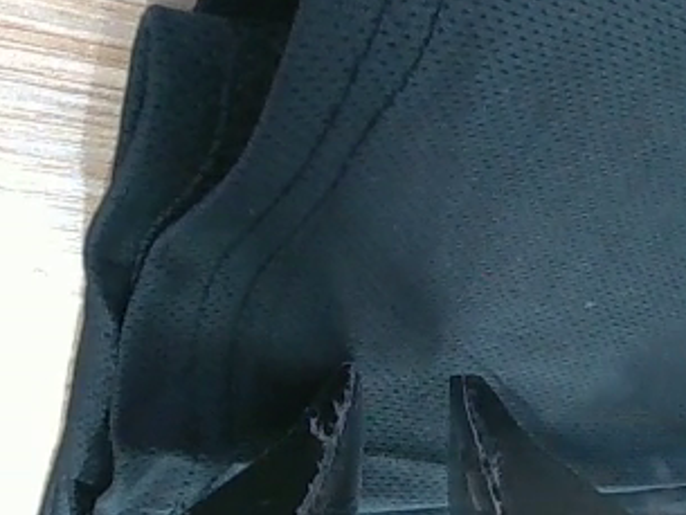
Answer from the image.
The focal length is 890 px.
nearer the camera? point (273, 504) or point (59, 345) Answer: point (273, 504)
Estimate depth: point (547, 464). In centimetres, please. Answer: 9.9
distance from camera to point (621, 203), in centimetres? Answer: 14.2
